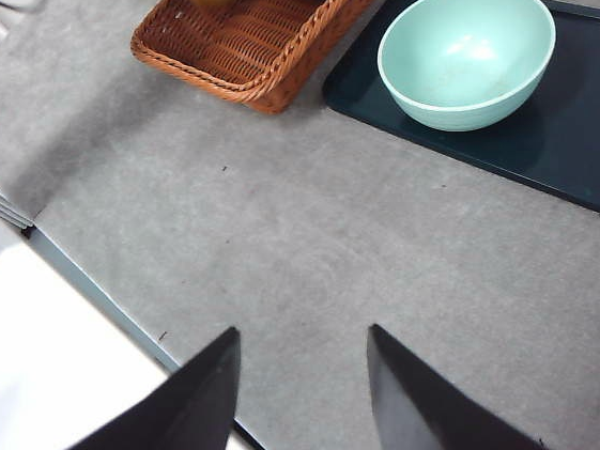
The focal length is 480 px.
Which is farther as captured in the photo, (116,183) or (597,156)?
(116,183)

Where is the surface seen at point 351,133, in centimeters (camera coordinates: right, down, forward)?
(4.5, -8.0, 41.9)

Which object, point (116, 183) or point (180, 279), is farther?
point (116, 183)

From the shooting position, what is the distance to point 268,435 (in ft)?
1.069

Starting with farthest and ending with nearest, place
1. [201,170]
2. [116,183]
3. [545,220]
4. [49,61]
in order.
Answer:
[49,61], [116,183], [201,170], [545,220]

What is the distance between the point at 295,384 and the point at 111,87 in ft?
1.366

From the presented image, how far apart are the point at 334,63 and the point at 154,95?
20.4 centimetres

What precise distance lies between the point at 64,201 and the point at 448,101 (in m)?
0.387

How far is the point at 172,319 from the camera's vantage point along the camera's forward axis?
393 mm

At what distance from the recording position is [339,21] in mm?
442

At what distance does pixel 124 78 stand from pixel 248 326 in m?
0.358

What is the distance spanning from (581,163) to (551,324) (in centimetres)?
11.7

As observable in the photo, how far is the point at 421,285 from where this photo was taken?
0.337 meters

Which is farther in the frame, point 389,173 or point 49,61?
point 49,61

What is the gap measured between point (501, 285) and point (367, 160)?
0.146 meters

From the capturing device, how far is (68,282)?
1.469 feet

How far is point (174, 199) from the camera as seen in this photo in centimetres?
45.2

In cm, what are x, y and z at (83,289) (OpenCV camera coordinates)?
(-19.6, 5.8, 44.0)

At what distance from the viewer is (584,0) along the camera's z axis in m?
0.400

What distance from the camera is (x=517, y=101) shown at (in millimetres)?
329

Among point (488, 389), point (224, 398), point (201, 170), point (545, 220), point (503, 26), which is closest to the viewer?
point (224, 398)

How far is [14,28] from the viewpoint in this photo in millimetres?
711

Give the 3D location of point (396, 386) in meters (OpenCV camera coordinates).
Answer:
(0.018, 0.031, 0.093)
